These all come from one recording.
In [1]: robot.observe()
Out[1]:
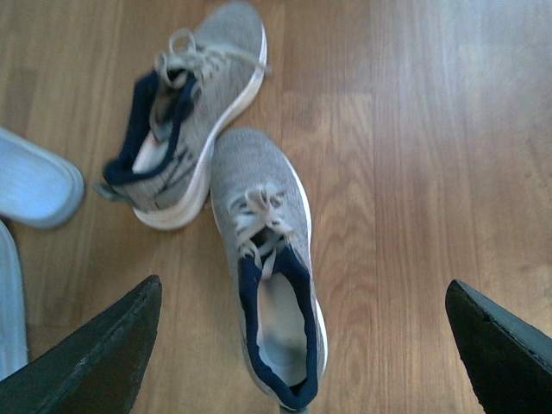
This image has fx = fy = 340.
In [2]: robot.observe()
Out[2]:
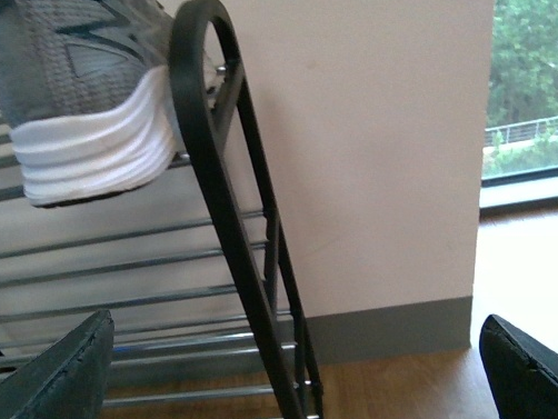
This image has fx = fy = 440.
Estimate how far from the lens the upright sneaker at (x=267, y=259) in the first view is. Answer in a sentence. The camera is 271 mm from the upright sneaker at (x=267, y=259) in the first view.
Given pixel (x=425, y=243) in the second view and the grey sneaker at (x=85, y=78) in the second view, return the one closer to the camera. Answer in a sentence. The grey sneaker at (x=85, y=78) in the second view is the nearer one.
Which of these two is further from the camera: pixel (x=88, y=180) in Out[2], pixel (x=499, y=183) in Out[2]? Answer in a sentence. The more distant is pixel (x=499, y=183) in Out[2].
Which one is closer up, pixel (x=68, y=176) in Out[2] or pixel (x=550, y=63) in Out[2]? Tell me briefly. pixel (x=68, y=176) in Out[2]
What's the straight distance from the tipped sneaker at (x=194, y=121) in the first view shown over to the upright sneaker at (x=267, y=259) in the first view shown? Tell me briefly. roughly 163 mm
